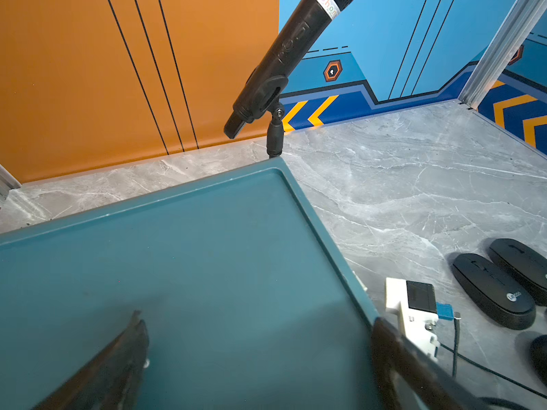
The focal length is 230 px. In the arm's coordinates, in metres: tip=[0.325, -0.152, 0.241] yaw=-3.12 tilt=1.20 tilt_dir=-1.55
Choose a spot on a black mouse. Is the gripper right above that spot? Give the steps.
Black mouse: at (502, 298)
Spot straight below the gripper: (261, 336)
Gap right in the image ≈ 0.308 m
Gap up in the image ≈ 0.083 m
Image right, in the arm's axes = (cos(yaw), sin(yaw)) = (cos(-3.12), sin(-3.12)) = (-1.000, -0.022)
Image up, in the arm's axes = (-sin(yaw), cos(yaw)) = (0.022, -1.000)
Move = gap right * image right + gap up * image up = 0.308 * (-1.000, -0.022) + 0.083 * (0.022, -1.000) = (-0.306, -0.090) m
Goal = tip + move = (0.325, -0.152) + (-0.306, -0.090) = (0.019, -0.242) m
Length of the move = sqrt((-0.306)^2 + (-0.090)^2) = 0.319 m
Lined up (within 0.02 m)? 0.319 >= 0.02, so no
